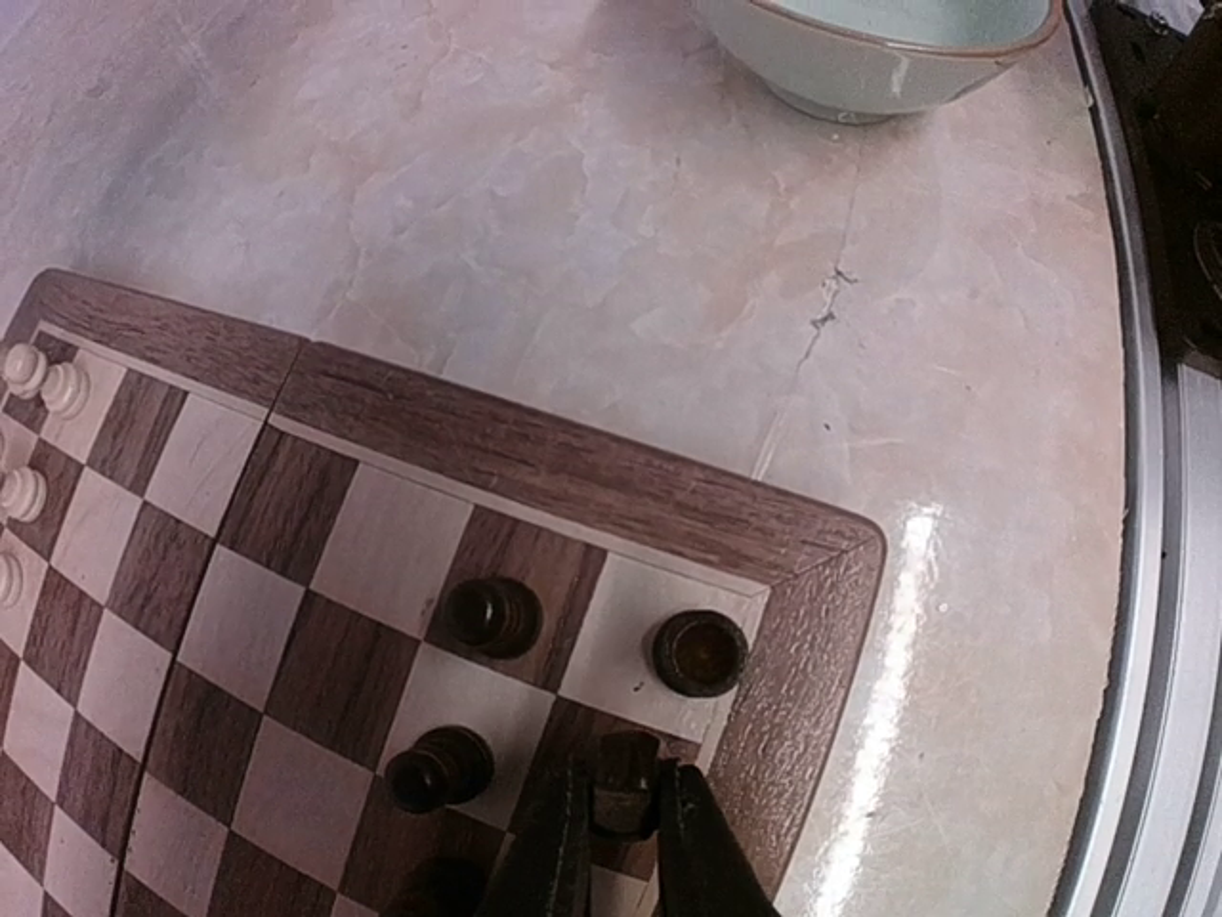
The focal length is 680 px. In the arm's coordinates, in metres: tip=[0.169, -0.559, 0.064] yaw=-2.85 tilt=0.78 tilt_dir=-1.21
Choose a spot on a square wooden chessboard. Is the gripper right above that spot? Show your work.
Square wooden chessboard: at (226, 648)
Where the gripper would land: (621, 793)
Gap right in the picture ≈ -0.092 m
Gap up in the picture ≈ 0.021 m
Picture right, in the arm's axes = (cos(yaw), sin(yaw)) = (cos(-2.85), sin(-2.85)) = (-0.958, -0.287)
Picture up, in the arm's axes = (-sin(yaw), cos(yaw)) = (0.287, -0.958)
Move = gap right * picture right + gap up * picture up = -0.092 * (-0.958, -0.287) + 0.021 * (0.287, -0.958) = (0.094, 0.006) m
New position = tip + move = (0.169, -0.559) + (0.094, 0.006) = (0.263, -0.553) m
Distance to move = sqrt(0.094^2 + 0.006^2) = 0.094 m
Lined up (within 0.02 m)? 0.094 >= 0.02, so no
